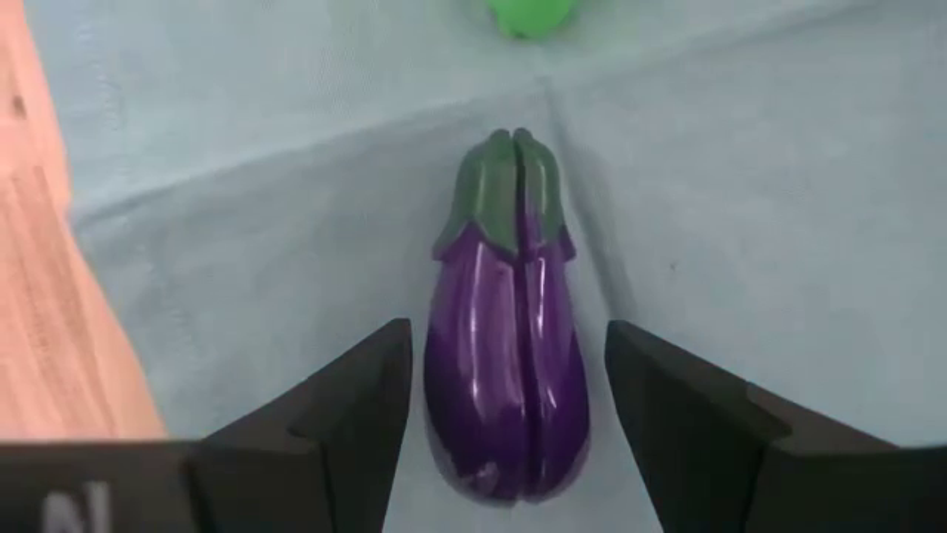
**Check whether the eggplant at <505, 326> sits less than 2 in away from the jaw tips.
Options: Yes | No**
Yes

